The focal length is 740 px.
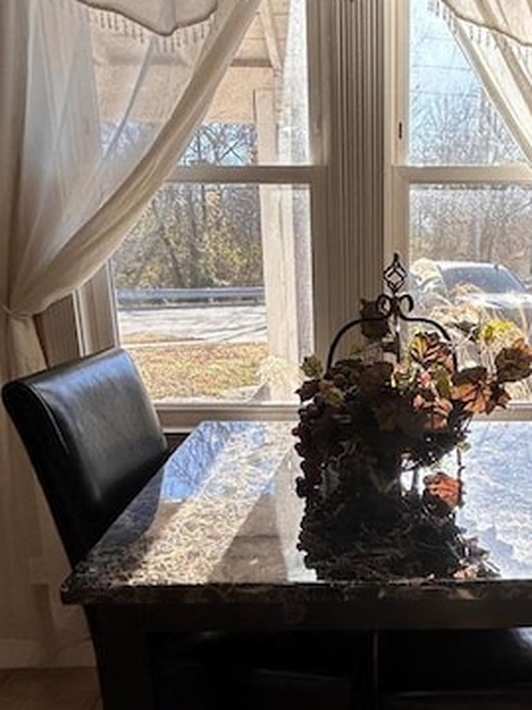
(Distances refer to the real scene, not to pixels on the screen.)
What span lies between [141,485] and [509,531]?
83 cm

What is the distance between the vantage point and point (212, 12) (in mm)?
1875

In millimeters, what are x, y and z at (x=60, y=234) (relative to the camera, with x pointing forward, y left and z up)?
(2029, 497, 281)

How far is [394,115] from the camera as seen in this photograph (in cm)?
202

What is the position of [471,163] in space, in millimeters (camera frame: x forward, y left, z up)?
(2017, -562, 500)

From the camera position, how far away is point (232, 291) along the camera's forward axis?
2160mm

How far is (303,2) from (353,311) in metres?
0.77

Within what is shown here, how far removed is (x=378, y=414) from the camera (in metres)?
1.14

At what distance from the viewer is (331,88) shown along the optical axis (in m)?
2.01

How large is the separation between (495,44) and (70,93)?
1.03m

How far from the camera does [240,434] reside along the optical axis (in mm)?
1816

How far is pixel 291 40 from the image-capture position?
2.03 metres

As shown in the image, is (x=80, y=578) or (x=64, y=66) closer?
(x=80, y=578)

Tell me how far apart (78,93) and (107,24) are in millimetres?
177

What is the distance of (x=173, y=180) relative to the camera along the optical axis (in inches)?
84.2

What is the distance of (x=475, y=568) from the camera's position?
106 centimetres

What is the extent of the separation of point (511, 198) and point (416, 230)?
0.27m

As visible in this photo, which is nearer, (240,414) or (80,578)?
(80,578)

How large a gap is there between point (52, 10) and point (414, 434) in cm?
143

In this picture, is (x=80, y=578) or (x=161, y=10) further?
(x=161, y=10)

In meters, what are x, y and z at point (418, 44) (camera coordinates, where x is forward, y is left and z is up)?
(2.00, -0.41, 0.78)
